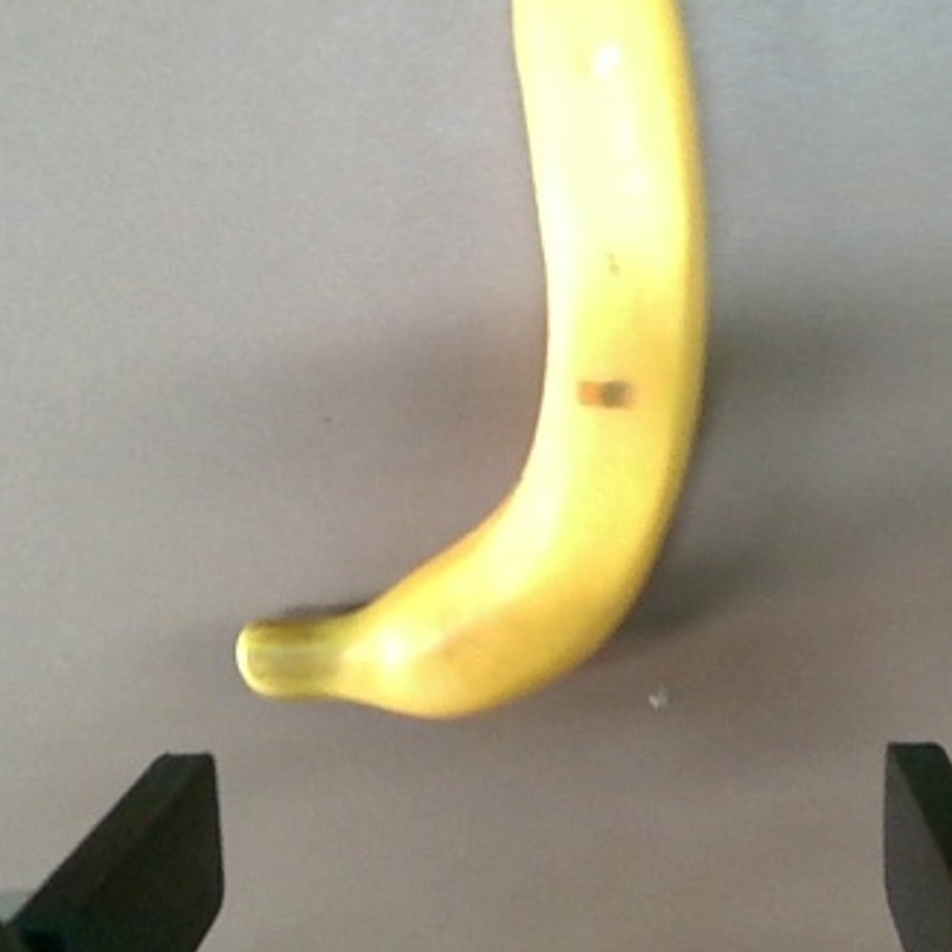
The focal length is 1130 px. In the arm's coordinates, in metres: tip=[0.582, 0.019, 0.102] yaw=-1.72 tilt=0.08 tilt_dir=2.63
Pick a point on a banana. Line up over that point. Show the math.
Banana: at (493, 618)
Going straight down, the gripper lands at: (590, 584)
Gap right in the image ~ -0.021 m
Gap up in the image ~ -0.007 m
Image right, in the arm's axes = (cos(yaw), sin(yaw)) = (cos(-1.72), sin(-1.72)) = (-0.149, -0.989)
Image up, in the arm's axes = (-sin(yaw), cos(yaw)) = (0.989, -0.149)
Move = gap right * image right + gap up * image up = -0.021 * (-0.149, -0.989) + (-0.007) * (0.989, -0.149) = (-0.004, 0.022) m
Target = tip + move = (0.582, 0.019) + (-0.004, 0.022) = (0.578, 0.041) m
Distance to move = sqrt((-0.004)**2 + 0.022**2) = 0.022 m
Already lined up (within 0.02 m)? 0.022 >= 0.02, so no
